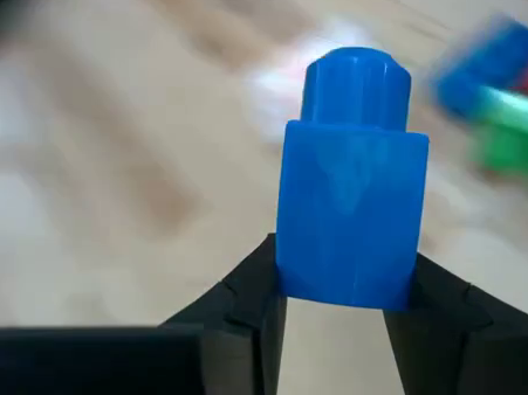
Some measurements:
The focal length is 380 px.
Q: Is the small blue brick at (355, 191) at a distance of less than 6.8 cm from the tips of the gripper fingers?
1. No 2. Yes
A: 2
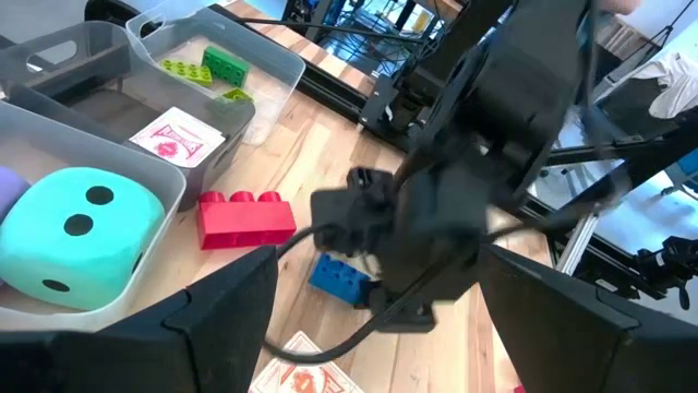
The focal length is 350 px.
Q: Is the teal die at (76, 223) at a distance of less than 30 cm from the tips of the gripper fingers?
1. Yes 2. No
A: 1
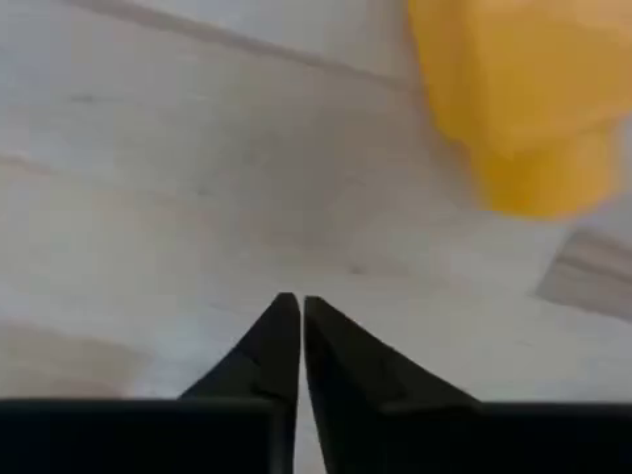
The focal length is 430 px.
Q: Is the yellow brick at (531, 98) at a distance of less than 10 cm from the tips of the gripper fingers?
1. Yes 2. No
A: 1
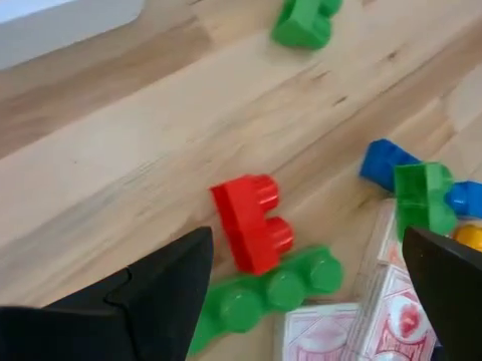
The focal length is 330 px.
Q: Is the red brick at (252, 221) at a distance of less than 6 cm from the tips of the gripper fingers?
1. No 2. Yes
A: 1
